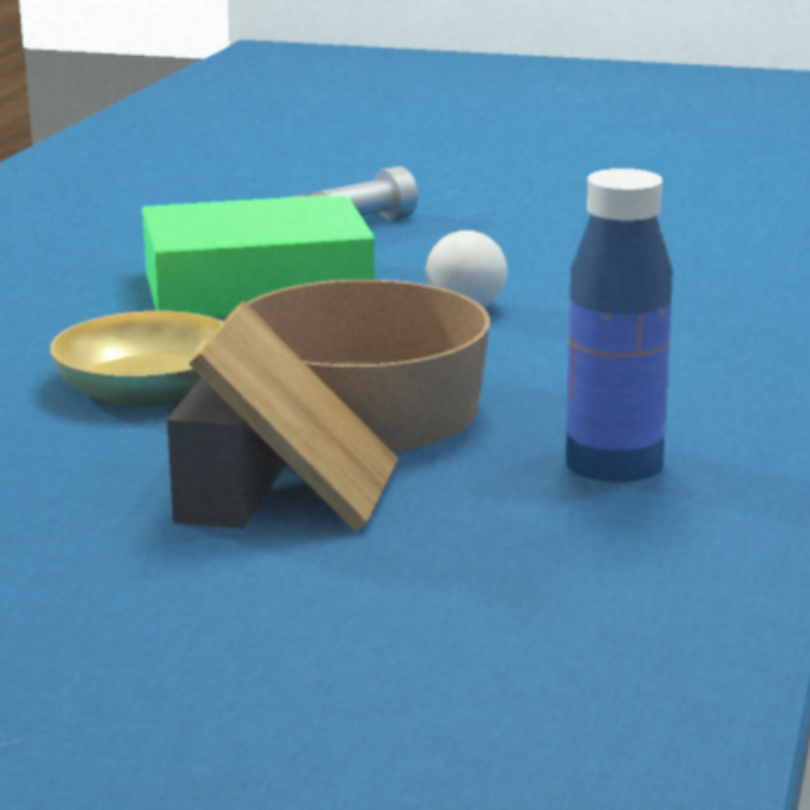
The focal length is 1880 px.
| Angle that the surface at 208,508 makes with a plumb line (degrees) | 0 |
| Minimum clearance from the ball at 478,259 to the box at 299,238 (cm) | 2.8 |
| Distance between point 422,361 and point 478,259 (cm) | 17.5 |
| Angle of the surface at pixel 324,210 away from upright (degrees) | 90 |
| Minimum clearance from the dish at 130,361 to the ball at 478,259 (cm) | 12.2 |
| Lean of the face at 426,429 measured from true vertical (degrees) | 9 |
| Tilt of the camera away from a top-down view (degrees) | 68 |
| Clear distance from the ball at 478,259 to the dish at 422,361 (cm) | 6.8 |
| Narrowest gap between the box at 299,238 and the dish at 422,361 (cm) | 8.1 |
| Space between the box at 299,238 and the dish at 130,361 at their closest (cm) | 4.4 |
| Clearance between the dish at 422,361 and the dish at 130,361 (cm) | 0.7 |
